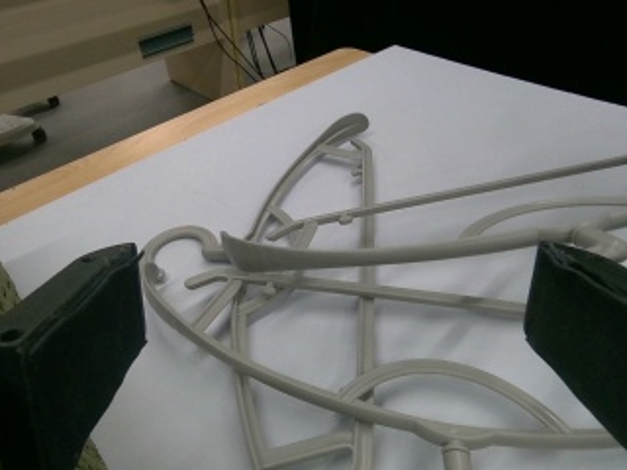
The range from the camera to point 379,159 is 44 cm.
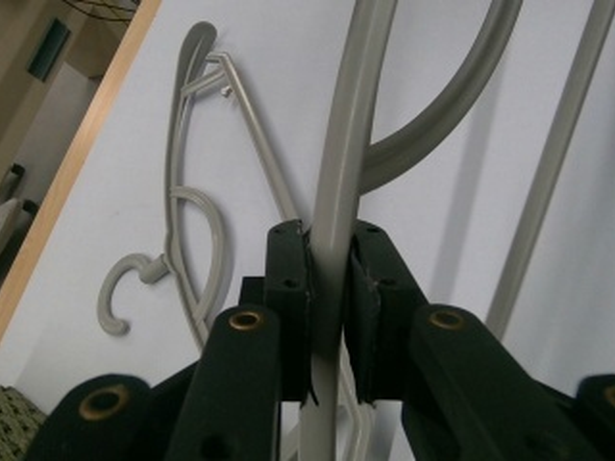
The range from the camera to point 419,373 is 7 cm.
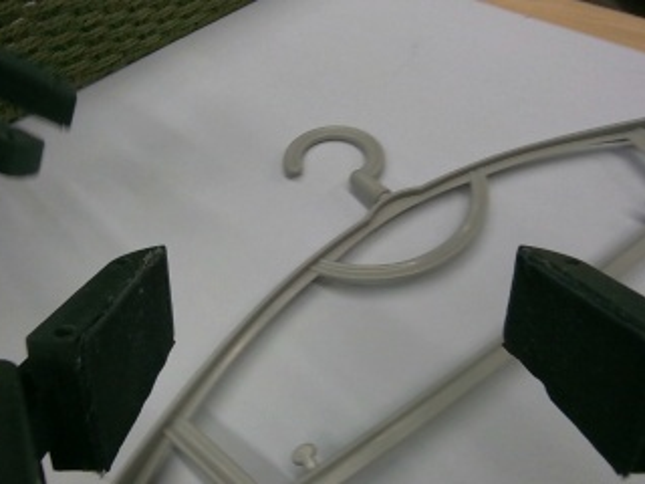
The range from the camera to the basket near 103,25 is 34 cm.
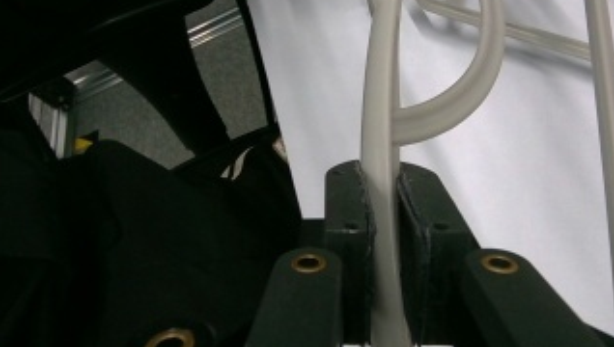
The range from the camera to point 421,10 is 30 cm.
